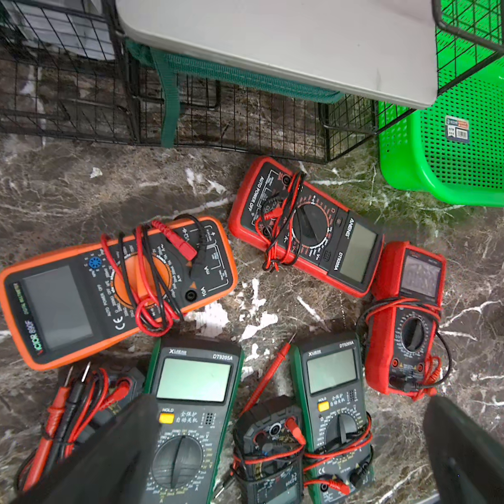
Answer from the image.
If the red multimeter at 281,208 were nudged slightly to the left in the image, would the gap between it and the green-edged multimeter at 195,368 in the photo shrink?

yes

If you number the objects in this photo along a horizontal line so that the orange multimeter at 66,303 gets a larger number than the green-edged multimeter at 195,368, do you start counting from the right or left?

right

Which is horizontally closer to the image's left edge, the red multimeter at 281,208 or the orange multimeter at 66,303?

the orange multimeter

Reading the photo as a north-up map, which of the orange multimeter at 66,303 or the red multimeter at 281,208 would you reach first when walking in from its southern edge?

the orange multimeter

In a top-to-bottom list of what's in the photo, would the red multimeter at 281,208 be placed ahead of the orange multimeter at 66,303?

yes

